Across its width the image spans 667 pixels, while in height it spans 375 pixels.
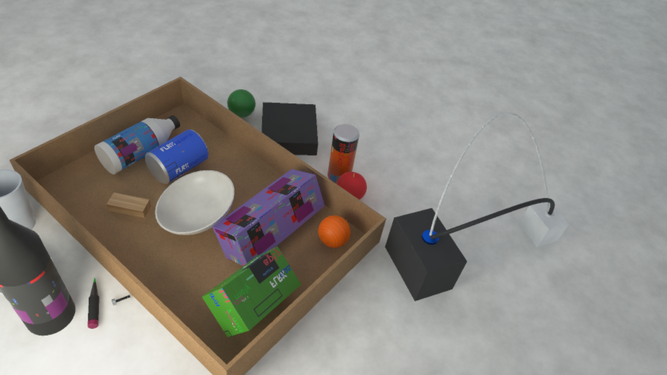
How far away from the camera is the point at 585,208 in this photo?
1149mm

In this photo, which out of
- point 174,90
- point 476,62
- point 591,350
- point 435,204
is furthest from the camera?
point 476,62

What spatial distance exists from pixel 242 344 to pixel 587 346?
61.1 centimetres

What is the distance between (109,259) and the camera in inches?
33.51

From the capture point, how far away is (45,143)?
100.1 centimetres

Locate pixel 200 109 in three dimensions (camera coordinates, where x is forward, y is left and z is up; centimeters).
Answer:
(119.7, 31.1, 18.4)

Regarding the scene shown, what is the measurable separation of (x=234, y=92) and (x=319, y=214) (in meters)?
0.373

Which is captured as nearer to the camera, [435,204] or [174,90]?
[435,204]

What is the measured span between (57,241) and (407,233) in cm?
64.3

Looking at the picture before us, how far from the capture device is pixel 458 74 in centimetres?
145.8

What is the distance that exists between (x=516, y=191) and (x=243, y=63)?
0.777 metres

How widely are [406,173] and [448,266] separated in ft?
1.076

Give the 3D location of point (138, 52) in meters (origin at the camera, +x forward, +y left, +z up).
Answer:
(1.362, 0.519, 0.360)

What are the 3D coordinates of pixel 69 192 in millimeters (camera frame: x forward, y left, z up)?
(1018, 526, -10)

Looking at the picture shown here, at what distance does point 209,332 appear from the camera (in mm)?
853

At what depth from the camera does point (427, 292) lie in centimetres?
92.8

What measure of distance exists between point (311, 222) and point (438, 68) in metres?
0.691

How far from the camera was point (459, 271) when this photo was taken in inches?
36.07

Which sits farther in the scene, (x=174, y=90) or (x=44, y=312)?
(x=174, y=90)

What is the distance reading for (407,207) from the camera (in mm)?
1094

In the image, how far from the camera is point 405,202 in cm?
110.3

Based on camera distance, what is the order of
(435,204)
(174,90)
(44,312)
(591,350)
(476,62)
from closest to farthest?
(44,312), (591,350), (435,204), (174,90), (476,62)
